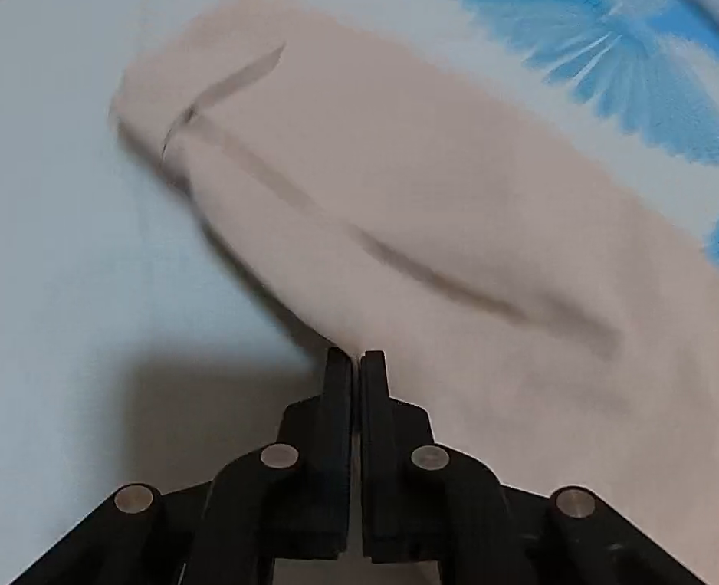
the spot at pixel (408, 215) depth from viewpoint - 0.137 m
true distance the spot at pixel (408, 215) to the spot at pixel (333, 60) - 0.071 m
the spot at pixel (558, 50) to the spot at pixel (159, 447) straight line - 0.238 m
